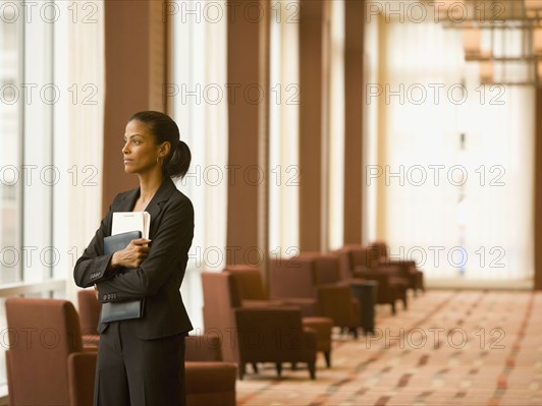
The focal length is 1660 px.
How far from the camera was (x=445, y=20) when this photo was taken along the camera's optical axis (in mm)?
18900

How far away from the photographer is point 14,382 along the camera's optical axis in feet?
31.2

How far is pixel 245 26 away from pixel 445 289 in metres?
15.0

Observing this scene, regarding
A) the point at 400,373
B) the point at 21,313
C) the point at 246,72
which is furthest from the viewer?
the point at 246,72

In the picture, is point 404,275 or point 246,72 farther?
point 404,275

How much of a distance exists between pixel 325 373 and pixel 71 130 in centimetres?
402

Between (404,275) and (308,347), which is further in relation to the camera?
(404,275)

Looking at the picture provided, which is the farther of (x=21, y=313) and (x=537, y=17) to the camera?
(x=537, y=17)

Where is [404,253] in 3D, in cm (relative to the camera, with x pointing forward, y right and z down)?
(3286, 265, 101)

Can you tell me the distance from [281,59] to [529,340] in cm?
605

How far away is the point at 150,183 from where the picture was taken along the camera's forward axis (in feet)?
19.0

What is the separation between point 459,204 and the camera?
32.6 metres

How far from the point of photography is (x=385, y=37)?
3337 cm

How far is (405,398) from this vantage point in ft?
43.0

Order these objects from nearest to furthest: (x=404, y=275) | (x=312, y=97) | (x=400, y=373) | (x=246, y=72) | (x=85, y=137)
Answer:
1. (x=85, y=137)
2. (x=400, y=373)
3. (x=246, y=72)
4. (x=312, y=97)
5. (x=404, y=275)

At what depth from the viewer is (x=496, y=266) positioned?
1274 inches

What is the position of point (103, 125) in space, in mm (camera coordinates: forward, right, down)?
(12570, -1272, -587)

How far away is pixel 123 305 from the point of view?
5603 mm

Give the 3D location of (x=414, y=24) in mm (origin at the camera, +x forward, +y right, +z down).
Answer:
(33400, 2883, -3591)

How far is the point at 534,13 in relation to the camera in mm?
18529

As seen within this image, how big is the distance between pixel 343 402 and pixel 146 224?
7.38 m

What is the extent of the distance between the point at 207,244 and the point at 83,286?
38.8 feet

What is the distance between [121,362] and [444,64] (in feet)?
91.1
